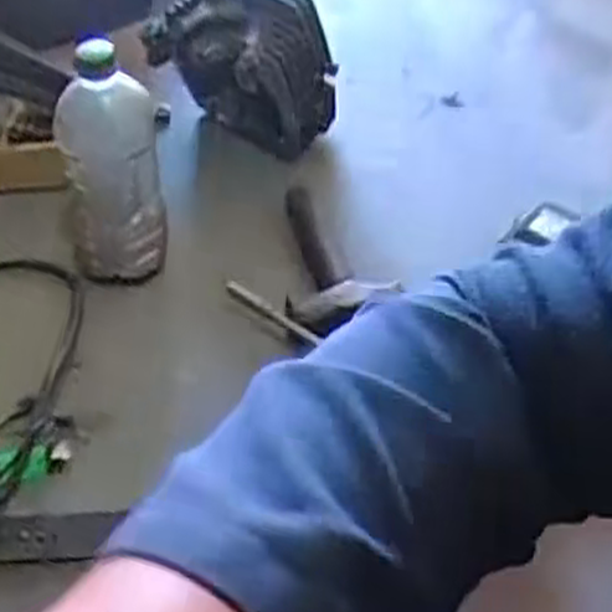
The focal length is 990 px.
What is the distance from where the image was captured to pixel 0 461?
0.72 metres

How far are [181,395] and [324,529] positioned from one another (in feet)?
1.84

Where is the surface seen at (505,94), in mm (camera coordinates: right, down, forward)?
(208, -220, 1066)

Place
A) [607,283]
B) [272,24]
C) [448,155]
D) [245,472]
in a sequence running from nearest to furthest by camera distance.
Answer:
[245,472]
[607,283]
[272,24]
[448,155]

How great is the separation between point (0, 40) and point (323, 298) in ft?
1.46

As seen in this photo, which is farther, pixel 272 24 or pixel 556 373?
pixel 272 24

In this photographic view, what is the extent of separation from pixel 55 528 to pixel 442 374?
0.48 metres

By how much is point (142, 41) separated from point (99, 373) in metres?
0.40

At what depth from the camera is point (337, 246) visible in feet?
3.76

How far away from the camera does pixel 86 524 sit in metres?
0.70

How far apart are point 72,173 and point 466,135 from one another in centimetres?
43.1

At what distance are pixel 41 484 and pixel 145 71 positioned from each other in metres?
0.50

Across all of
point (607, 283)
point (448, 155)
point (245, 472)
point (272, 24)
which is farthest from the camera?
point (448, 155)

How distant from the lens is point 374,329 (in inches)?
12.45

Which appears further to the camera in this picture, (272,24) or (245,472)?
(272,24)

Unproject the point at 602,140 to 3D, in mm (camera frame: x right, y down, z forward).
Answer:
(312, -174, 1081)

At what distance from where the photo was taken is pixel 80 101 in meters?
0.77

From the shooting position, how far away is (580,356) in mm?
299

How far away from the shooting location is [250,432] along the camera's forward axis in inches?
10.74

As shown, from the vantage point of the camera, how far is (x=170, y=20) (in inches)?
39.05

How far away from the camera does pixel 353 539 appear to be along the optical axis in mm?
244

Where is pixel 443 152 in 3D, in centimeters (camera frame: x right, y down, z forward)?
(14.4, -16.1, 106.1)

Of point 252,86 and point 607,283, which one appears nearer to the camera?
point 607,283
